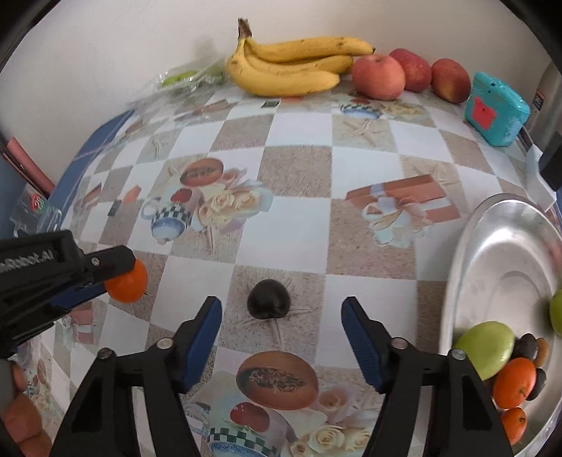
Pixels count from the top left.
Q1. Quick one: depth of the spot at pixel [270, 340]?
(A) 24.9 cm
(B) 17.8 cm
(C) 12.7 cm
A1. C

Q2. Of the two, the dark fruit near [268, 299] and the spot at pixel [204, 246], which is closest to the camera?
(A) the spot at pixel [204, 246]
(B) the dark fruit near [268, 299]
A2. B

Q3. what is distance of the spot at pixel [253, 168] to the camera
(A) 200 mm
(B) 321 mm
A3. A

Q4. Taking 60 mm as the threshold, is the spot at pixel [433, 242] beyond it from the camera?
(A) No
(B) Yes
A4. B

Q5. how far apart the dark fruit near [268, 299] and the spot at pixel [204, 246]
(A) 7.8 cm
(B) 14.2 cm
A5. A

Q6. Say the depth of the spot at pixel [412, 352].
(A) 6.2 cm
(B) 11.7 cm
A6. A

